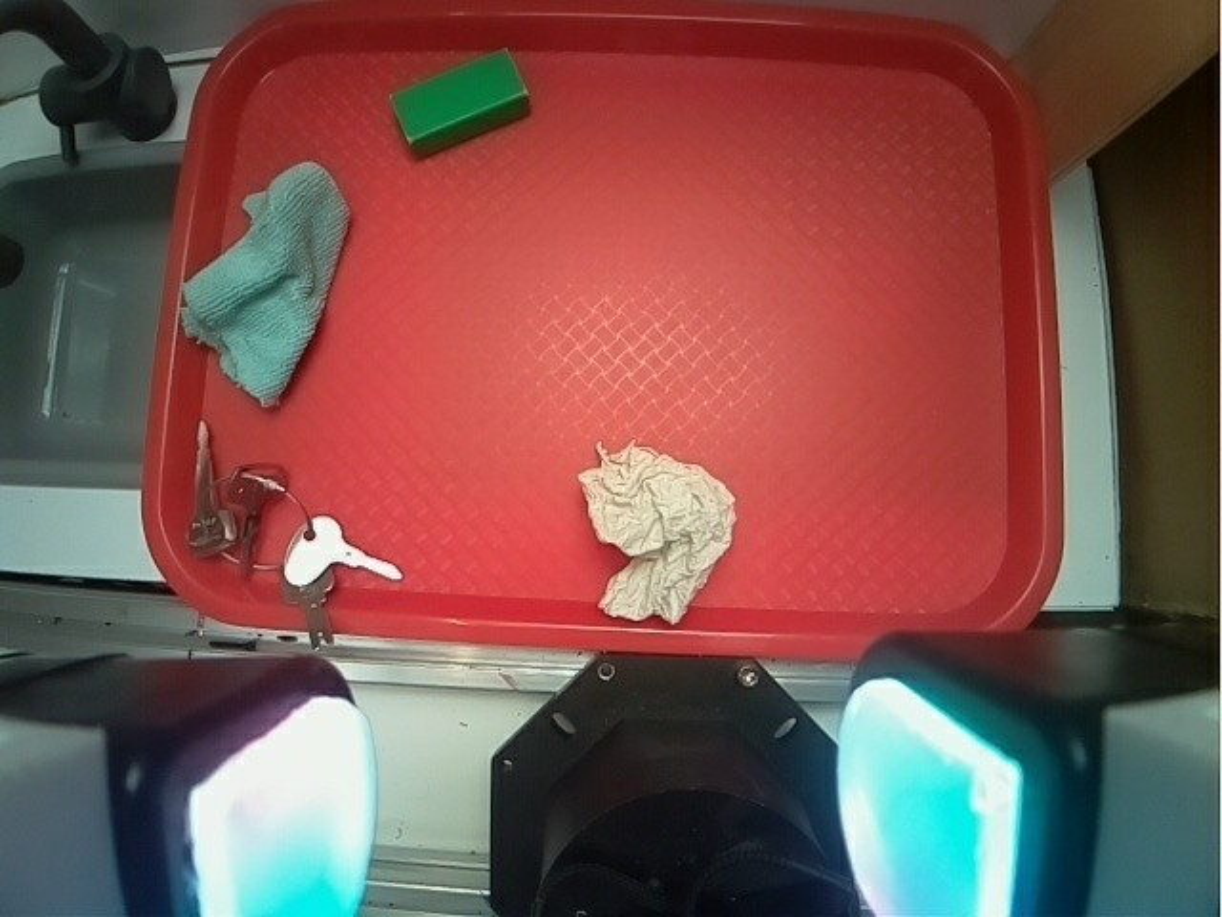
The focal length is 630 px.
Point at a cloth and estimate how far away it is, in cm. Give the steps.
Location: (273, 277)
Edges: (220, 356), (339, 192)
Size in the image = sqrt((339 - 220)**2 + (356 - 192)**2) = 203 px
True size ~ 9.5 cm
Depth = focal length * true size / size in the image = 630 * 9.5 / 203 = 29.5 cm
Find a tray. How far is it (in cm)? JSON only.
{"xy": [860, 287], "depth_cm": 29.8}
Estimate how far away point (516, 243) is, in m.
0.30
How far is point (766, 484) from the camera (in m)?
0.29
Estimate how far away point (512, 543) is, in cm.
29.0
